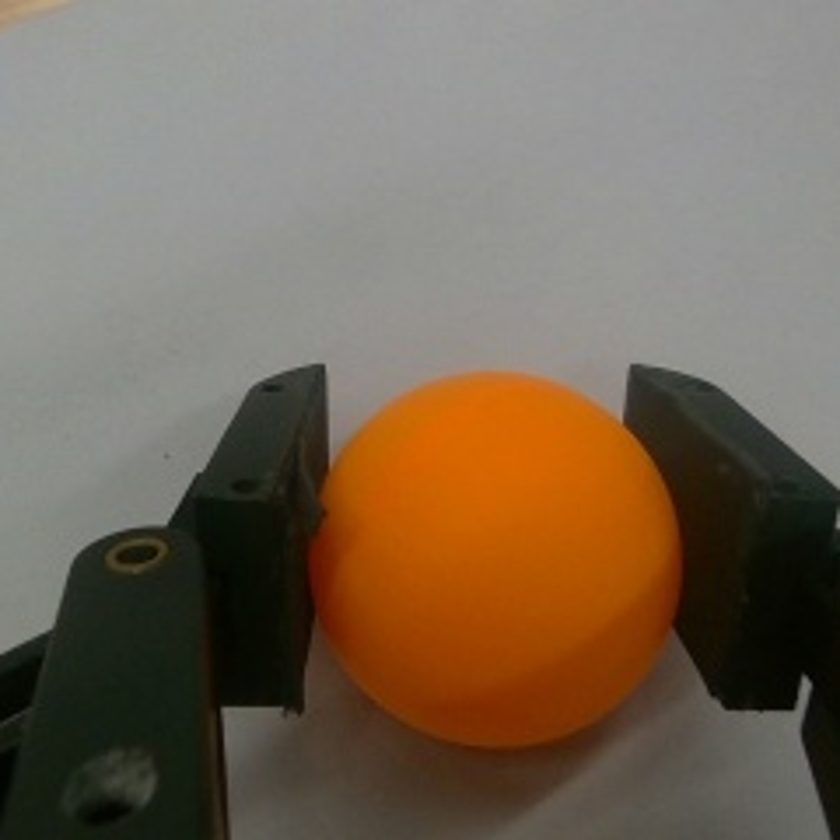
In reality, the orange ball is 1.4 inches wide.
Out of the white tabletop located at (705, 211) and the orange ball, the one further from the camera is the white tabletop.
